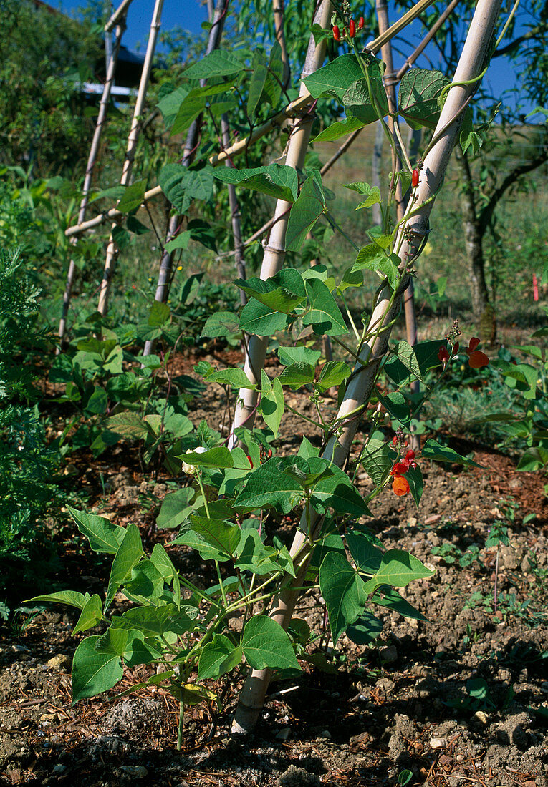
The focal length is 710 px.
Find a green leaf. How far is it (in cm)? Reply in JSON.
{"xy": [341, 592], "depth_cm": 96.5}
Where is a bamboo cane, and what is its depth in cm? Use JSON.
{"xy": [91, 169], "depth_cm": 233.0}
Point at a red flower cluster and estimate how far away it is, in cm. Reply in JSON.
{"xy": [469, 350], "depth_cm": 106.8}
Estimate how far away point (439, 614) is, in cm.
148.5
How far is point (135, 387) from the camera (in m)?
1.806
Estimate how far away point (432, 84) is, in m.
1.013
